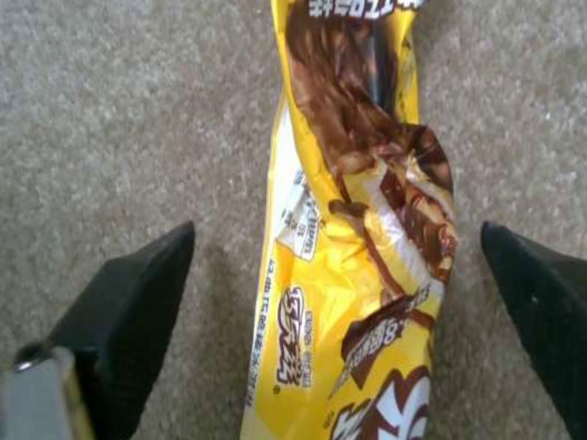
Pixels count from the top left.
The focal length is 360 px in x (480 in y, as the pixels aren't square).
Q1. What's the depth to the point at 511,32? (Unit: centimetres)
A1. That's 15.6 centimetres.

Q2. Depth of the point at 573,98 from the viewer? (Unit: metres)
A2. The depth is 0.151 metres.

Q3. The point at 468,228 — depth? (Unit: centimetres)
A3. It's about 14.6 centimetres away.

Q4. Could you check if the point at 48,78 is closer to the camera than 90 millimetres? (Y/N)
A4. N.

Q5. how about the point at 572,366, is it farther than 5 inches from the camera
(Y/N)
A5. N.

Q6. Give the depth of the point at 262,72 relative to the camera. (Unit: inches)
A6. It's 6.6 inches away.

